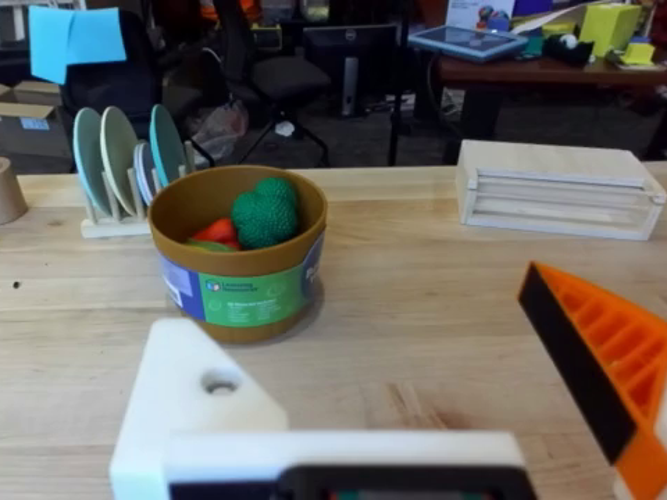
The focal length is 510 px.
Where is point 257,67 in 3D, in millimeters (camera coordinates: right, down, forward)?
(-385, -923, 2541)

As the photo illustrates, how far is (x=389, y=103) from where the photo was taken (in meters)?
3.517

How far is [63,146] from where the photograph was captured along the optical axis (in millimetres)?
2716

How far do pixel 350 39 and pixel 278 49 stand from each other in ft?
1.544

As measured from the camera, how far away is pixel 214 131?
2861mm

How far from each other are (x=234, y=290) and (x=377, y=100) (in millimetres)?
3294

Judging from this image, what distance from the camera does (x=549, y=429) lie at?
0.351m

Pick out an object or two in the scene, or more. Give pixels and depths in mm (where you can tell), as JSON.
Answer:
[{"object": "bare white holder", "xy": [195, 396]}, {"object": "bucket", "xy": [241, 257], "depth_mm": 338}]

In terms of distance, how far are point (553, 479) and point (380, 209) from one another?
33.7cm

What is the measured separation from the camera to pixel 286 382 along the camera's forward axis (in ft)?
1.222

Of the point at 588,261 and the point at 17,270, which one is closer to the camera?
the point at 17,270

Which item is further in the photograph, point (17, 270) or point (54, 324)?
point (17, 270)

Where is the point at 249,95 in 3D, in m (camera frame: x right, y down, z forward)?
(-0.396, -0.725, 2.351)

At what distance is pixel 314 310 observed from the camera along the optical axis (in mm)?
440

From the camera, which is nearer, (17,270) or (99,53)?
(17,270)

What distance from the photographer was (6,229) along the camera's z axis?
1.733ft

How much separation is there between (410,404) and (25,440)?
0.864 feet

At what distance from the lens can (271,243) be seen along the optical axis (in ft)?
1.322
